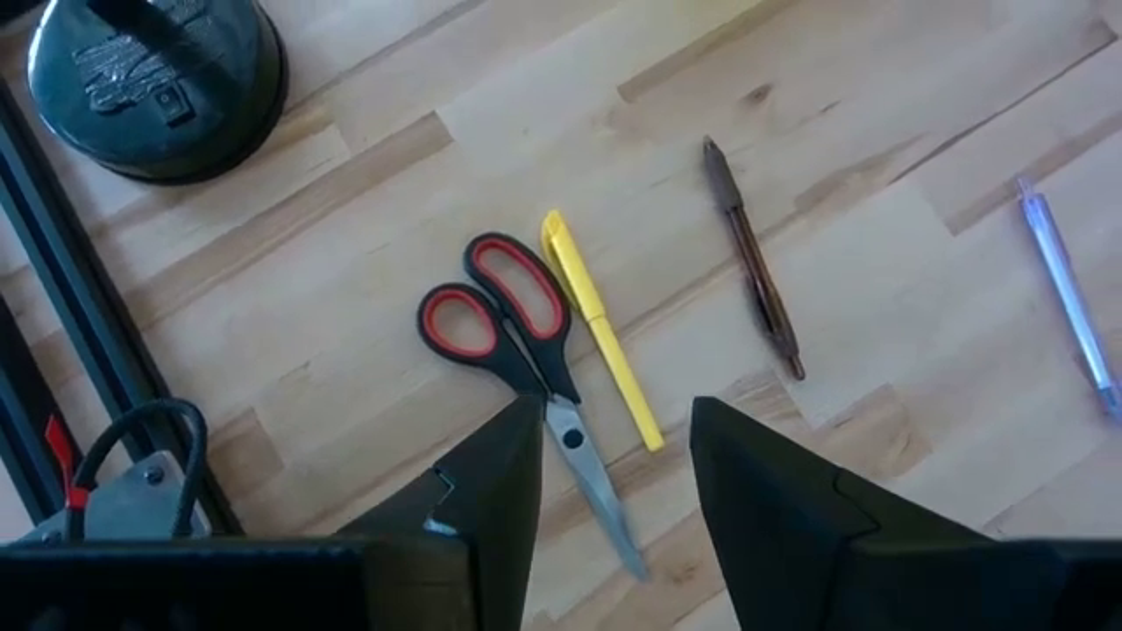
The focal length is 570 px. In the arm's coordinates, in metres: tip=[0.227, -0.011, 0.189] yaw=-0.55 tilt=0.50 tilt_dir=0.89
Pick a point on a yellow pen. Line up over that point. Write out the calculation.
Yellow pen: at (558, 246)
Going straight down, the gripper lands at: (561, 411)
Offset right in the picture: about -0.003 m
Offset up in the picture: about 0.086 m
Picture right, in the arm's axes = (cos(yaw), sin(yaw)) = (cos(-0.55), sin(-0.55)) = (0.853, -0.523)
Picture up, in the arm's axes = (-sin(yaw), cos(yaw)) = (0.523, 0.853)
Move = offset right * picture right + offset up * picture up = -0.003 * (0.853, -0.523) + 0.086 * (0.523, 0.853) = (0.042, 0.075) m
Target = tip + move = (0.227, -0.011) + (0.042, 0.075) = (0.269, 0.064) m
Distance to move = sqrt(0.042^2 + 0.075^2) = 0.086 m
Lined up before the move (within 0.02 m)? 0.086 >= 0.02, so no
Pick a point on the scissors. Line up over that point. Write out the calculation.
Scissors: at (532, 370)
Going straight down, the gripper lands at: (561, 411)
Offset right in the picture: about -0.016 m
Offset up in the picture: about 0.021 m
Picture right, in the arm's axes = (cos(yaw), sin(yaw)) = (cos(-0.55), sin(-0.55)) = (0.853, -0.523)
Picture up, in the arm's axes = (-sin(yaw), cos(yaw)) = (0.523, 0.853)
Move = offset right * picture right + offset up * picture up = -0.016 * (0.853, -0.523) + 0.021 * (0.523, 0.853) = (-0.003, 0.026) m
Target = tip + move = (0.227, -0.011) + (-0.003, 0.026) = (0.224, 0.015) m
Distance to move = sqrt((-0.003)^2 + 0.026^2) = 0.026 m
Lined up before the move (within 0.02 m)? 0.026 >= 0.02, so no
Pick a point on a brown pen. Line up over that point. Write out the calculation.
Brown pen: at (768, 304)
Going straight down, the gripper lands at: (561, 411)
Offset right in the picture: about 0.111 m
Offset up in the picture: about 0.056 m
Picture right, in the arm's axes = (cos(yaw), sin(yaw)) = (cos(-0.55), sin(-0.55)) = (0.853, -0.523)
Picture up, in the arm's axes = (-sin(yaw), cos(yaw)) = (0.523, 0.853)
Move = offset right * picture right + offset up * picture up = 0.111 * (0.853, -0.523) + 0.056 * (0.523, 0.853) = (0.124, -0.010) m
Target = tip + move = (0.227, -0.011) + (0.124, -0.010) = (0.351, -0.021) m
Distance to move = sqrt(0.124^2 + (-0.010)^2) = 0.124 m
Lined up before the move (within 0.02 m)? 0.124 >= 0.02, so no
